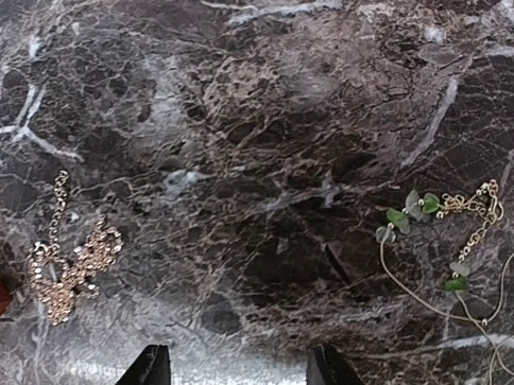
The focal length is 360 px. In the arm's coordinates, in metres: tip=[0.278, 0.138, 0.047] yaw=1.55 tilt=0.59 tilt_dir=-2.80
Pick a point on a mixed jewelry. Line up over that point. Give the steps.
Mixed jewelry: pixel (484, 204)
Going straight down, the gripper lands at: (262, 324)
Gap right in the image ≈ 0.085 m
Gap up in the image ≈ 0.043 m
Image right, in the arm's axes = (cos(yaw), sin(yaw)) = (cos(1.55), sin(1.55)) = (0.021, 1.000)
Image up, in the arm's axes = (-sin(yaw), cos(yaw)) = (-1.000, 0.021)
Move = gap right × image right + gap up × image up = 0.085 × (0.021, 1.000) + 0.043 × (-1.000, 0.021) = (-0.041, 0.086) m
Goal = tip + move = (0.278, 0.138) + (-0.041, 0.086) = (0.237, 0.224) m
Length of the move = √((-0.041)² + 0.086²) = 0.095 m
Lined up to begin with (within 0.02 m)? 0.095 ≥ 0.02, so no
